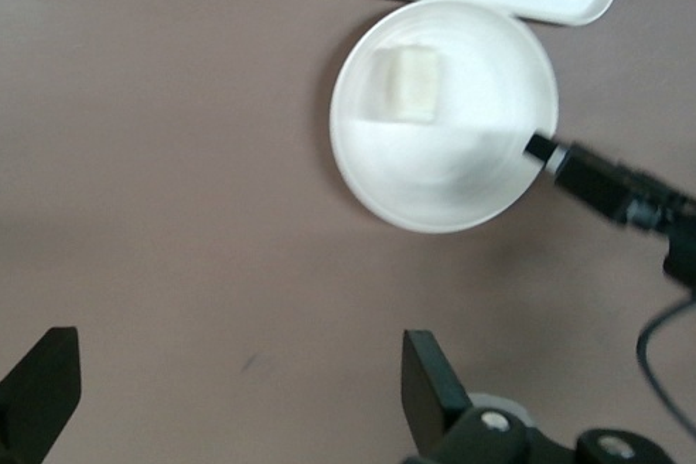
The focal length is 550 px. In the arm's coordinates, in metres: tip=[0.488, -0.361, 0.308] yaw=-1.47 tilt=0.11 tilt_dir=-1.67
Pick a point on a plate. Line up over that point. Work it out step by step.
Plate: pixel (483, 163)
Spot straight below the gripper: (225, 187)
Offset right in the picture ≈ 0.233 m
Offset up in the picture ≈ 0.013 m
Picture right, in the arm's axes = (cos(yaw), sin(yaw)) = (cos(-1.47), sin(-1.47)) = (0.101, -0.995)
Picture up, in the arm's axes = (-sin(yaw), cos(yaw)) = (0.995, 0.101)
Move = offset right × picture right + offset up × picture up = 0.233 × (0.101, -0.995) + 0.013 × (0.995, 0.101) = (0.036, -0.231) m
Target = tip + move = (0.488, -0.361) + (0.036, -0.231) = (0.524, -0.592) m
Length of the move = √(0.036² + (-0.231)²) = 0.234 m
Already lined up (within 0.02 m)? 0.234 ≥ 0.02, so no
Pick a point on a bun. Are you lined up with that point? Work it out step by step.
Bun: pixel (409, 82)
Spot straight below the gripper: (225, 187)
Offset right in the picture ≈ 0.151 m
Offset up in the picture ≈ 0.086 m
Picture right, in the arm's axes = (cos(yaw), sin(yaw)) = (cos(-1.47), sin(-1.47)) = (0.101, -0.995)
Picture up, in the arm's axes = (-sin(yaw), cos(yaw)) = (0.995, 0.101)
Move = offset right × picture right + offset up × picture up = 0.151 × (0.101, -0.995) + 0.086 × (0.995, 0.101) = (0.101, -0.142) m
Target = tip + move = (0.488, -0.361) + (0.101, -0.142) = (0.589, -0.503) m
Length of the move = √(0.101² + (-0.142)²) = 0.174 m
Lined up (within 0.02 m)? 0.174 ≥ 0.02, so no
